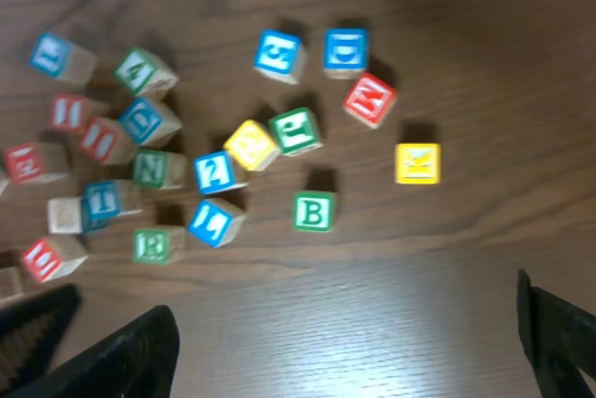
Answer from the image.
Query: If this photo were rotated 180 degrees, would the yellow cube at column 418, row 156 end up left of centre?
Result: Yes
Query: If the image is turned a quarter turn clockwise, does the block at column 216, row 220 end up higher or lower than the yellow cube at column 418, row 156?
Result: Higher
